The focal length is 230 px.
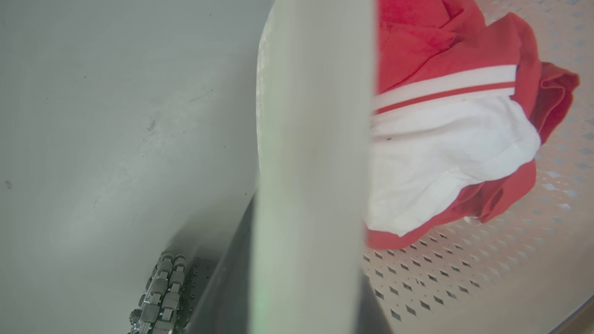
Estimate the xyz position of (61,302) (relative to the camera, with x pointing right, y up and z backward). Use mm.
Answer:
(-425, -256, -378)

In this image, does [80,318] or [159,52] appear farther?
[80,318]

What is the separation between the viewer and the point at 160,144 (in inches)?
13.64

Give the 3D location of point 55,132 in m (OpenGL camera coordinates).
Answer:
(-0.341, 0.040, -0.304)

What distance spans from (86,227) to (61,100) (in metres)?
0.200

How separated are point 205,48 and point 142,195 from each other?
0.252 metres

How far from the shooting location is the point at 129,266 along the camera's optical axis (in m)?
0.391

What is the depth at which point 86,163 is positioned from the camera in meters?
0.325

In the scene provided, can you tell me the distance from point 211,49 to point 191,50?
0.089ft

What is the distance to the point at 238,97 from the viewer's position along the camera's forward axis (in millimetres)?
356

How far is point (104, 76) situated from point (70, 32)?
0.216ft

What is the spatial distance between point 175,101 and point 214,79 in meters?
0.068

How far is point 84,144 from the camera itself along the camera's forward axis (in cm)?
31.8

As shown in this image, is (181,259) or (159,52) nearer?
(159,52)

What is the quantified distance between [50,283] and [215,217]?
0.304 metres

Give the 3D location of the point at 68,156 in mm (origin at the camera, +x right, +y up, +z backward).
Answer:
(-332, 6, -316)

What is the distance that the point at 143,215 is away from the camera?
372mm

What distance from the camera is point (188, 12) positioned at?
1.012 feet

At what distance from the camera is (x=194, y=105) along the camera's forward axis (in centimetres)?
34.3

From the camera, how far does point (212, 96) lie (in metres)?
0.346
